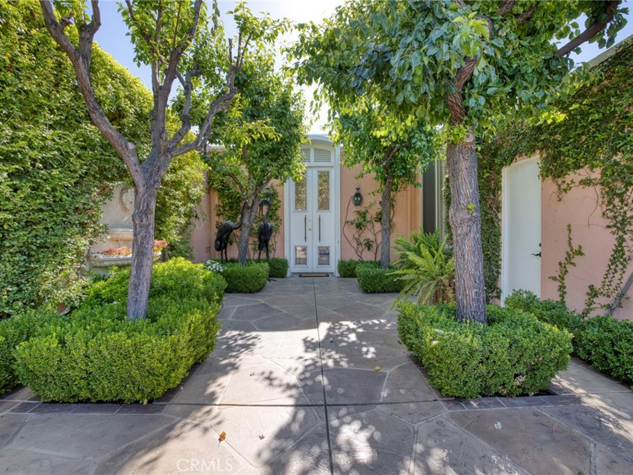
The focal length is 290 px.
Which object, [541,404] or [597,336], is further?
[597,336]

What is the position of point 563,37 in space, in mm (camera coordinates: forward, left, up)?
(2520, -2223, 1797)

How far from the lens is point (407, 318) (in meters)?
2.93

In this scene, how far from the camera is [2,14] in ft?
8.68

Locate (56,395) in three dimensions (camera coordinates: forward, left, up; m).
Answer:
(2.22, 1.97, -1.20)

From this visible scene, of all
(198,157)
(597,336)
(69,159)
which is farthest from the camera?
(198,157)

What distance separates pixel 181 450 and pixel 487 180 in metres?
5.05

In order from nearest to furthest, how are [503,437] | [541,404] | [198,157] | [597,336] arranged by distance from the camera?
[503,437] < [541,404] < [597,336] < [198,157]

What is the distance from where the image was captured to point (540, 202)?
150 inches

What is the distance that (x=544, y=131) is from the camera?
139 inches

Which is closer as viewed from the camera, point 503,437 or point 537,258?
point 503,437

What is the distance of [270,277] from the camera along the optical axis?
7.71 meters

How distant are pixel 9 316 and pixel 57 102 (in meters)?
2.17

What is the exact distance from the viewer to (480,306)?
2598 millimetres

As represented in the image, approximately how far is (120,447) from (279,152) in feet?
16.4

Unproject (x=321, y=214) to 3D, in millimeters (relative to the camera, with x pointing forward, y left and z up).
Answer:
(8475, -162, 698)

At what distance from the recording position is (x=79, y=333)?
219 centimetres

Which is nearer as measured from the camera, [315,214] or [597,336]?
[597,336]

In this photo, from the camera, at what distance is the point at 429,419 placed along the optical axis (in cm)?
204

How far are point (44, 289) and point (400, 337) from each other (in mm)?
3707

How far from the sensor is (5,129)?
2578 mm

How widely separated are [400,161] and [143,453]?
572 cm

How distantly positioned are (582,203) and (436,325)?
96.0 inches
